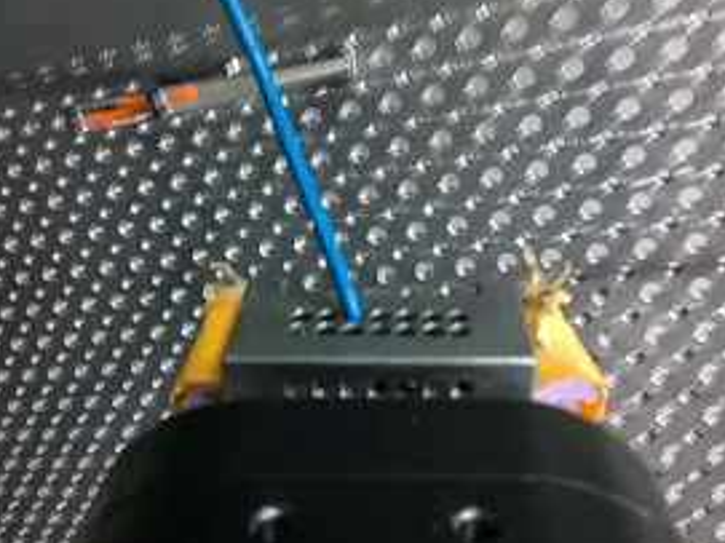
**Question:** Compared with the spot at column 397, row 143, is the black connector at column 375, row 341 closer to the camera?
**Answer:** Yes

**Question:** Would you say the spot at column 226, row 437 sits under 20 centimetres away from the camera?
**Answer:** Yes

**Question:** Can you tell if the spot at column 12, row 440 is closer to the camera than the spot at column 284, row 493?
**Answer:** No

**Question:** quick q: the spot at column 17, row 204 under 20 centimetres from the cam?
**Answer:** No

